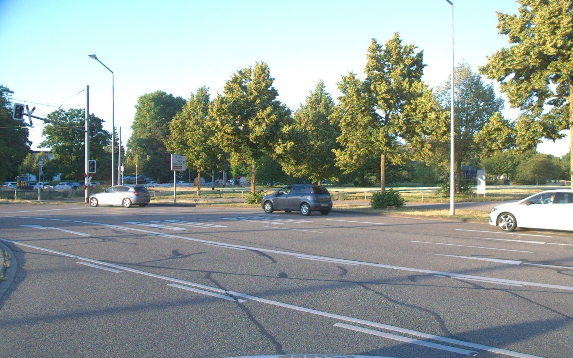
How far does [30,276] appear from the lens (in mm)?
7580

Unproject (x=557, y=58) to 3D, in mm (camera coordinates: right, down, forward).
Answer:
(10663, -4514, 19312)

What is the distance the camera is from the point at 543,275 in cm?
822

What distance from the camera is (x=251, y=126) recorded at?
103 ft

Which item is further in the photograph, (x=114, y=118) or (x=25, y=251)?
(x=114, y=118)

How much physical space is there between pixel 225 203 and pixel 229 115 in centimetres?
608

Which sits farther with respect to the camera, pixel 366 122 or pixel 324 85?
pixel 324 85

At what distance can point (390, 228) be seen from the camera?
1686cm

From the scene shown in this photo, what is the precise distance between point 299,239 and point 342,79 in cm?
1397

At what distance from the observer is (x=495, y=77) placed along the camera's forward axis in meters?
21.2

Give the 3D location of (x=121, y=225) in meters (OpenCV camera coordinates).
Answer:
(-5.99, 1.66, 16.97)

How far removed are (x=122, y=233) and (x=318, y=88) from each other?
93.5ft

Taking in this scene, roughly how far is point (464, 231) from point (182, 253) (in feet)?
32.0

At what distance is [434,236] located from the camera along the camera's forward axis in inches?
565

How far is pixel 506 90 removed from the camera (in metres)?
21.1

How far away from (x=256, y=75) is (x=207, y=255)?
24.6 m

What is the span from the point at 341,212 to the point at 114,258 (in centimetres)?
1726

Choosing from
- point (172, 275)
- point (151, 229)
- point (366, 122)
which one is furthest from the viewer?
point (366, 122)

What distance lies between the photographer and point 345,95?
84.6ft

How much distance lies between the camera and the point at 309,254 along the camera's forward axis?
34.2 ft

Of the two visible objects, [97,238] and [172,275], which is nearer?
[172,275]

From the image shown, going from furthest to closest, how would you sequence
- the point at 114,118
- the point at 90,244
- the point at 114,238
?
the point at 114,118 → the point at 114,238 → the point at 90,244

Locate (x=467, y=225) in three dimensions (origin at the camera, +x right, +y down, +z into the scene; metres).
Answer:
(6.81, 1.80, 18.63)
